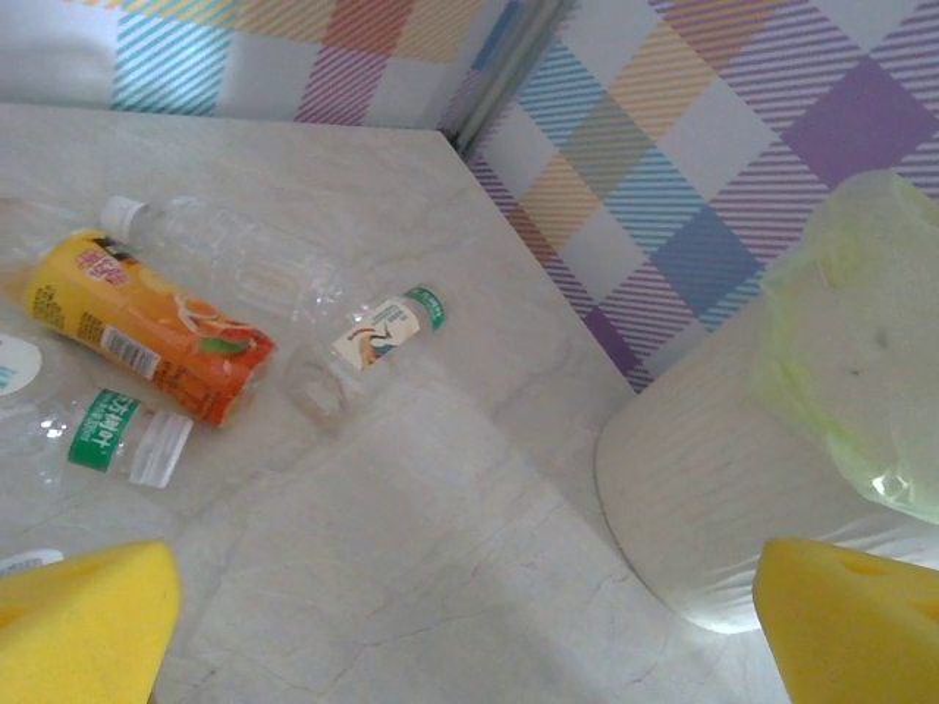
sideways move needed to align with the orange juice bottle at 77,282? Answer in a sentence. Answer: The left/right displacement of the orange juice bottle at 77,282 relative to the tool tip is 20.7 centimetres left.
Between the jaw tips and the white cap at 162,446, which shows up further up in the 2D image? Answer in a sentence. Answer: In the 2D image, the white cap at 162,446 appears further up.
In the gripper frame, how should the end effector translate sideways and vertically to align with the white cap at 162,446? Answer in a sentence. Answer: The in-plane displacement from the gripper axis to the white cap at 162,446 amounts to 15.4 centimetres left and 9.9 centimetres down.
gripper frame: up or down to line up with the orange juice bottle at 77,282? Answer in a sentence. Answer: To aim directly at the orange juice bottle at 77,282, the end effector must shift, in its own frame, down.
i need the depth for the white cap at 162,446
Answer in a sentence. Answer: The distance from the camera to the white cap at 162,446 is 29.3 centimetres.
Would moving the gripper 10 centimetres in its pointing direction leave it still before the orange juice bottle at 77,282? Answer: Yes
